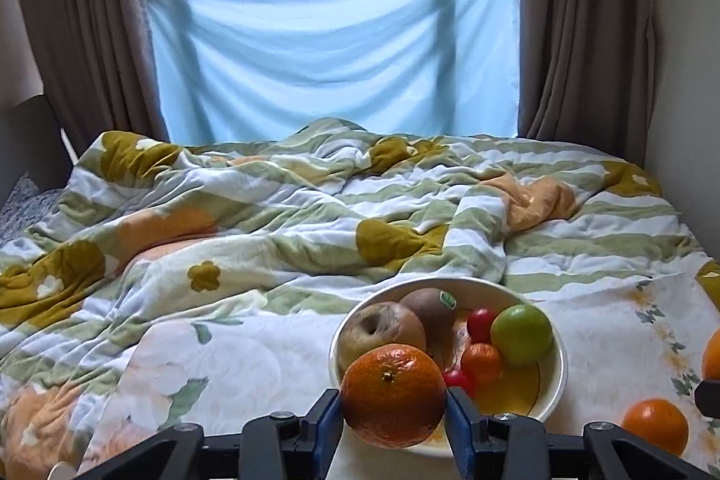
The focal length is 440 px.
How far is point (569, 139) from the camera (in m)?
1.346
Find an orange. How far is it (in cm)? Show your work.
Position in the image: (393, 388)
Edge pixels: (340, 396), (445, 396)
Size in the image = 445 − 340 = 105 px
Physical size ≈ 3.3 cm
Depth = focal length × physical size / size in the image = 440 × 3.3 / 105 = 13.8 cm
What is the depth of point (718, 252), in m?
0.913
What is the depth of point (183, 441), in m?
0.088
